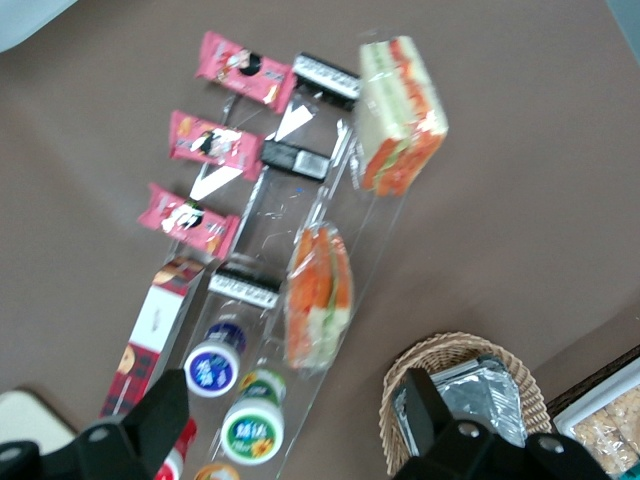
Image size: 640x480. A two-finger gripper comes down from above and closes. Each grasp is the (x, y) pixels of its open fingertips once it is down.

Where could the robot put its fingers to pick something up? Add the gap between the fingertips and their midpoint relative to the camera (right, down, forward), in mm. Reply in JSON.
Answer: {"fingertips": [[184, 244], [204, 195]], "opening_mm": 71, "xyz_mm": [-171, -27, 508]}

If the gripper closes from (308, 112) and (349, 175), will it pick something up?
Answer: No

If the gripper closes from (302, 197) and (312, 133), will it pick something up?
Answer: Yes

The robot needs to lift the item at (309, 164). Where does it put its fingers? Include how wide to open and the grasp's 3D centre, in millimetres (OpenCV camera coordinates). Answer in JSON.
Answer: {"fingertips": [[290, 185], [302, 139]], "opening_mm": 51, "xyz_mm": [-31, -86, 426]}

